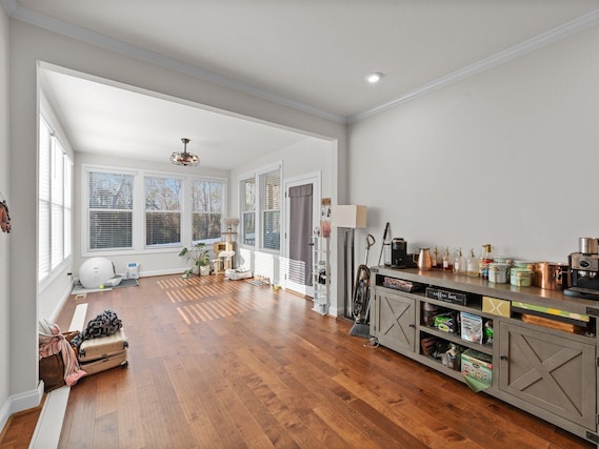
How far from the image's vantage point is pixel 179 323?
138 inches

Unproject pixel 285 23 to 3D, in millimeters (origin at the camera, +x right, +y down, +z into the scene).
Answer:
(-110, -1511, 2046)

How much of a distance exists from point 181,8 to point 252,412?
2.89 metres

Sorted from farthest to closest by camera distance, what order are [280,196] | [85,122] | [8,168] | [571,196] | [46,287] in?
1. [280,196]
2. [85,122]
3. [46,287]
4. [571,196]
5. [8,168]

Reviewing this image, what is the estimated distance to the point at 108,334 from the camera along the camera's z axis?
2.56 meters

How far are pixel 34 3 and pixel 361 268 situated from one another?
12.5 feet

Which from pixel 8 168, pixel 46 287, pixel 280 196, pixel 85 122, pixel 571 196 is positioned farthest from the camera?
pixel 280 196

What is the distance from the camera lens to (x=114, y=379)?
2.28 meters

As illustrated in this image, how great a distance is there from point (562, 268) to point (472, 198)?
902 millimetres

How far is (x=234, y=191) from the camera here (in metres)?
7.40

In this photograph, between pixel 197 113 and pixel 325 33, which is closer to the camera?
pixel 325 33

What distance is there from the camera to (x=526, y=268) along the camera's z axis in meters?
2.24

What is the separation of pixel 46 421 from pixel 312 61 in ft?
11.4

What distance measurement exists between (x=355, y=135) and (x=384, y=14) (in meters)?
1.95

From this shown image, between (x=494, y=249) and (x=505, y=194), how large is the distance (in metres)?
0.51

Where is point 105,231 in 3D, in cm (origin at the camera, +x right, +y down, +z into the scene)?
(-437, 17, 591)

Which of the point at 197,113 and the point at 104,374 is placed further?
the point at 197,113

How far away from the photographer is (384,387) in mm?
2273

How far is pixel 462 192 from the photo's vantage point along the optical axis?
2824 millimetres

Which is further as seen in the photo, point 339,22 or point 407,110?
point 407,110

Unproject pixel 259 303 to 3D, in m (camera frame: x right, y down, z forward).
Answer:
(-0.67, 1.29, 4.43)

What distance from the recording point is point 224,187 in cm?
749

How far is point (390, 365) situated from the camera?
104 inches
